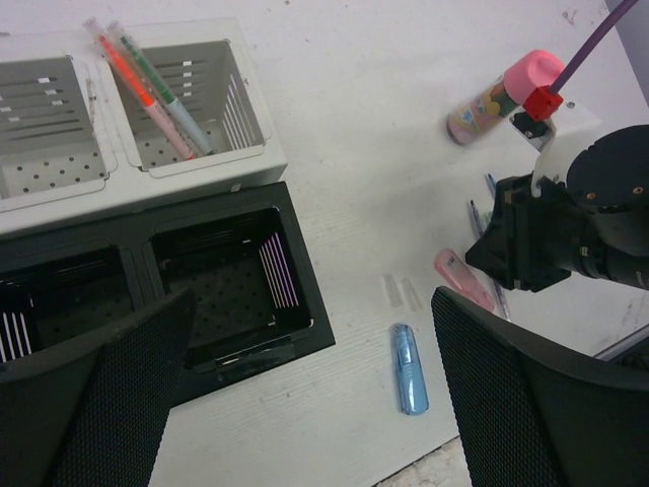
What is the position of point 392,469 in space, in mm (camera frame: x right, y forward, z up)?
(59, 370, -210)

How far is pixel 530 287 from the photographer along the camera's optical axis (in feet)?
1.120

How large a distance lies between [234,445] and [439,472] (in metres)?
0.199

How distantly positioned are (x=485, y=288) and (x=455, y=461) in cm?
18.0

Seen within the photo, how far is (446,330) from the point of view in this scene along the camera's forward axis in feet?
0.437

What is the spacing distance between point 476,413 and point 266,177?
7.60 inches

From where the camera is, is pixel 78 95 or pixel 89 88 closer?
pixel 89 88

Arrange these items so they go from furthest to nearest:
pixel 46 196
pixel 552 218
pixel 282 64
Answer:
pixel 282 64 > pixel 552 218 > pixel 46 196

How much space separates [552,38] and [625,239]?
46.7cm

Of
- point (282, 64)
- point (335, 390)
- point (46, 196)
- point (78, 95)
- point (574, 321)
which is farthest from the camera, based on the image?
point (574, 321)

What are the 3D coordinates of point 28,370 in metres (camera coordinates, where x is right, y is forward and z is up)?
(-0.054, 0.070, -0.022)

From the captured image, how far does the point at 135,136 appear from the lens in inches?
12.78

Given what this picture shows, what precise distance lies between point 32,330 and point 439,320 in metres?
0.280

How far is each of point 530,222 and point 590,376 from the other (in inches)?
11.07

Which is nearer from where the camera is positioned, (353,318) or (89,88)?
(89,88)

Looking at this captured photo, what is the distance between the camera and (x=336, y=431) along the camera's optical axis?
1.180 ft

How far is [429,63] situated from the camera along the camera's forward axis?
18.74 inches

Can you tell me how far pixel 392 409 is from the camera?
0.381 meters

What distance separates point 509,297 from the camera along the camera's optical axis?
45.1 centimetres

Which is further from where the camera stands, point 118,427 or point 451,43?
point 451,43

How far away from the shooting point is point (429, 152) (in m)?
0.451

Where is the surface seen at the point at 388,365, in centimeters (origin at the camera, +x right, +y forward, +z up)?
(5.7, 38.8, -11.7)

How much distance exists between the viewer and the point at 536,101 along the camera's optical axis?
287mm
